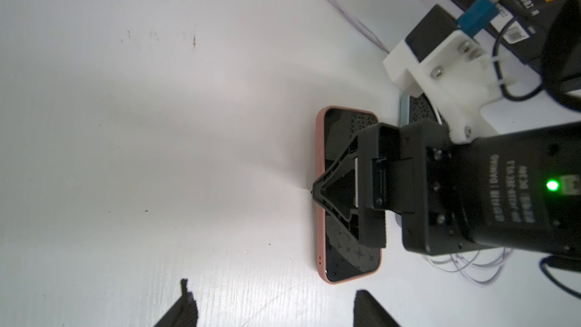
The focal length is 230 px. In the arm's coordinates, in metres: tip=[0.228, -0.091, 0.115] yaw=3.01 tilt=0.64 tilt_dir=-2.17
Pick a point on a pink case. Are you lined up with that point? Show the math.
Pink case: at (346, 260)
Spot straight below the gripper: (238, 248)
Offset right in the picture ≈ 0.098 m
Offset up in the picture ≈ -0.015 m
Picture right, in the arm's axes = (cos(yaw), sin(yaw)) = (cos(3.01), sin(3.01)) = (-0.991, 0.131)
Picture up, in the arm's axes = (-sin(yaw), cos(yaw)) = (-0.131, -0.991)
Move = offset right × picture right + offset up × picture up = 0.098 × (-0.991, 0.131) + (-0.015) × (-0.131, -0.991) = (-0.095, 0.028) m
Goal = tip + move = (0.228, -0.091) + (-0.095, 0.028) = (0.133, -0.063) m
Length of the move = √((-0.095)² + 0.028²) = 0.099 m
Lined up (within 0.02 m)? 0.099 ≥ 0.02, so no
